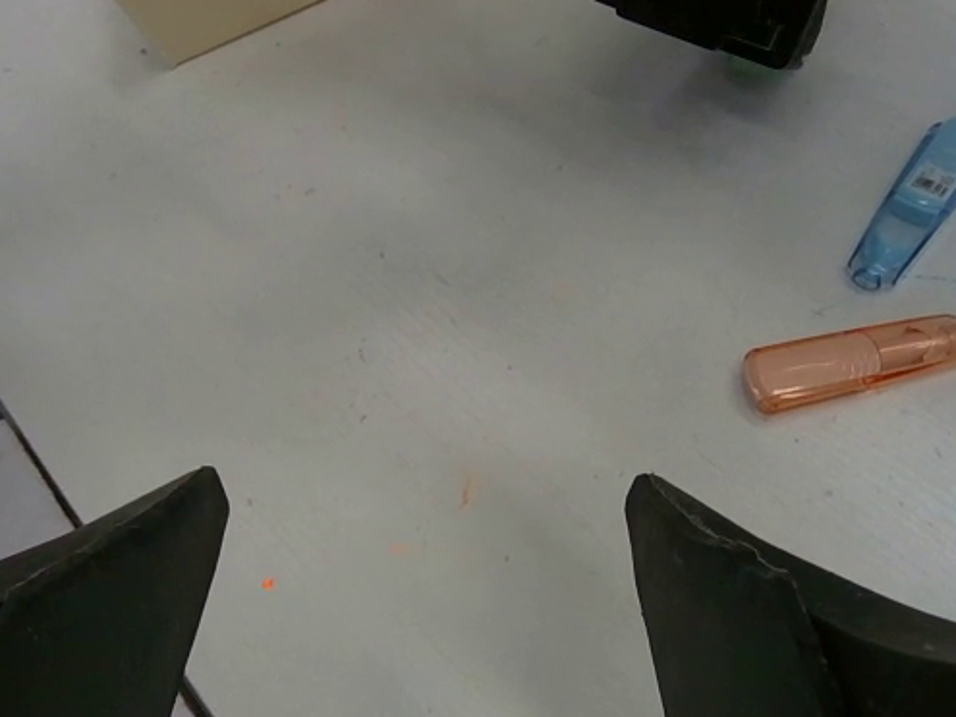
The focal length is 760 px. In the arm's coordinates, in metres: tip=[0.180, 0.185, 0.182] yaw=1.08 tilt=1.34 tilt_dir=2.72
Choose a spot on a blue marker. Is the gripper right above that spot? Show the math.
Blue marker: at (951, 157)
Spot straight below the gripper: (555, 624)
Offset right in the picture ≈ 0.177 m
Offset up in the picture ≈ 0.180 m
Picture right, in the arm's axes = (cos(yaw), sin(yaw)) = (cos(1.08), sin(1.08)) = (0.471, 0.882)
Picture up, in the arm's axes = (-sin(yaw), cos(yaw)) = (-0.882, 0.471)
Move = offset right × picture right + offset up × picture up = 0.177 × (0.471, 0.882) + 0.180 × (-0.882, 0.471) = (-0.075, 0.241) m
Goal = tip + move = (0.180, 0.185) + (-0.075, 0.241) = (0.105, 0.426) m
Length of the move = √((-0.075)² + 0.241²) = 0.252 m
Lined up (within 0.02 m)? 0.252 ≥ 0.02, so no
